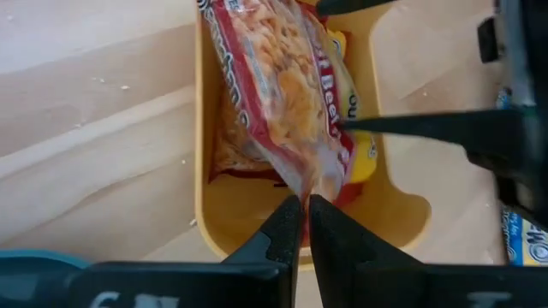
The gripper-frame vertical offset from the gripper line to the crinkly orange plastic ramen packet near column 292, row 92 comes out to 4 cm up.
For the fingertips to be even with the crinkly orange plastic ramen packet near column 292, row 92, the arm must advance 4 cm.
